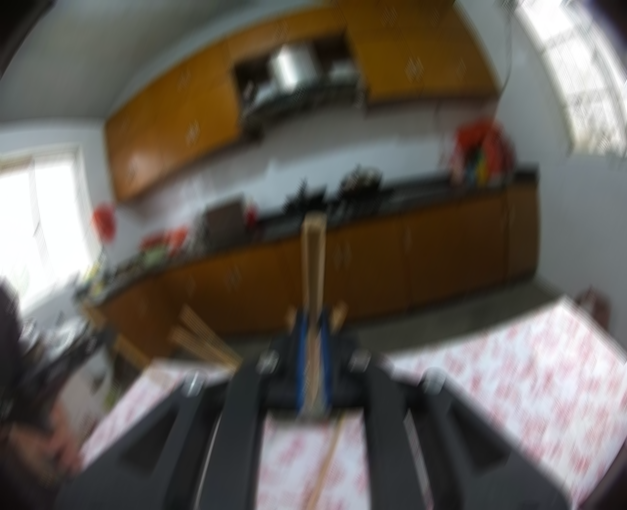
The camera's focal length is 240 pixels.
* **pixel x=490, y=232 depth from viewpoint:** 1.28 m
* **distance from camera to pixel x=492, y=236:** 1.29 m
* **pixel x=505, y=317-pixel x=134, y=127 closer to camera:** pixel x=505, y=317
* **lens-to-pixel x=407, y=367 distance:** 0.42 m
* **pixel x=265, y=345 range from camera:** 1.69 m
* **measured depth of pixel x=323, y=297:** 1.58 m
